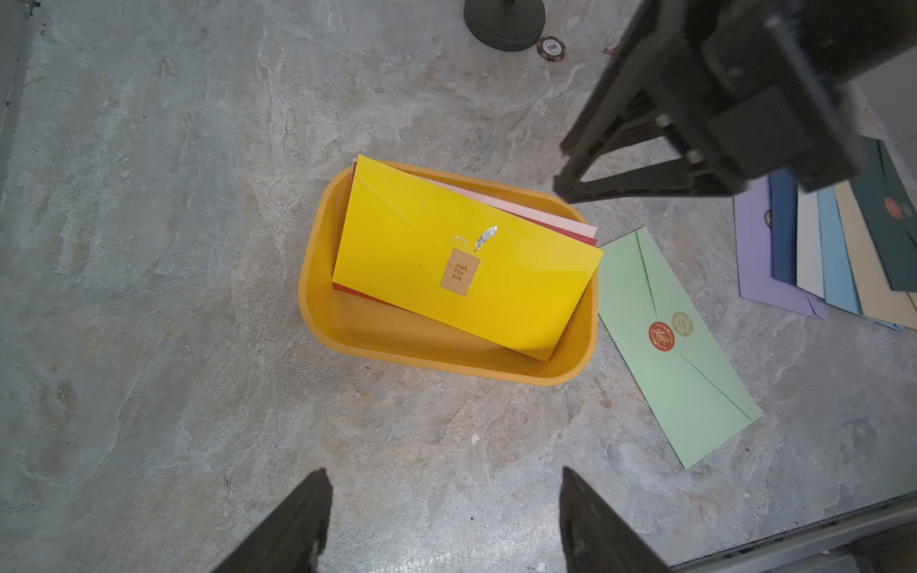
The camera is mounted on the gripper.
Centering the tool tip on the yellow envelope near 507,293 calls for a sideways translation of 5.3 cm right.
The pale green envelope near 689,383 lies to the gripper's right.
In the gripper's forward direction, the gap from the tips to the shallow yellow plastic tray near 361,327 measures 19.7 cm.
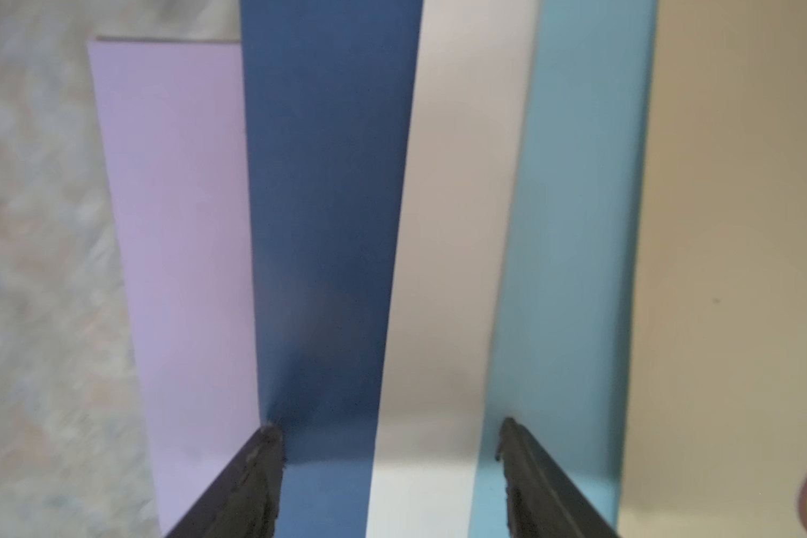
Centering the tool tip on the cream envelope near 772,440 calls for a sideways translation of 9.3 cm right.
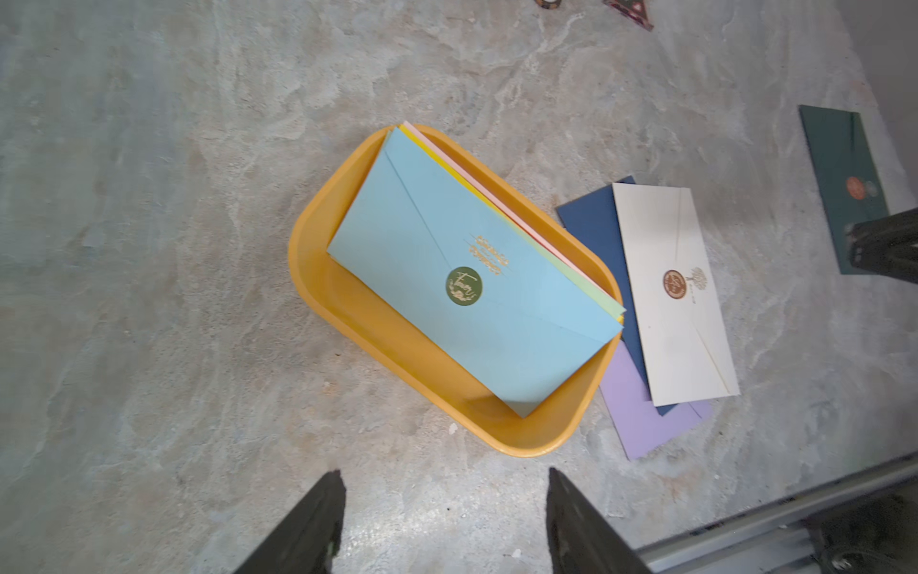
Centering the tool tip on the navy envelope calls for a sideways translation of 14.9 cm right.
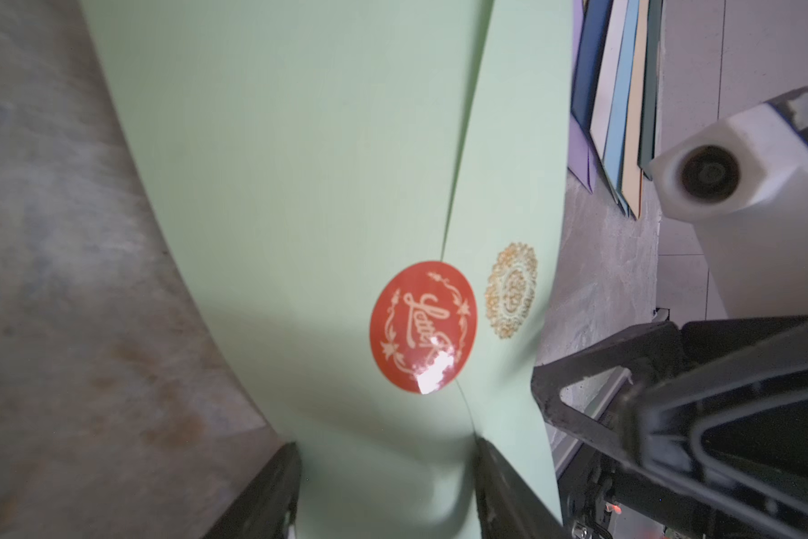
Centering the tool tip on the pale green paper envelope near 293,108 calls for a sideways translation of 2.0 cm left.
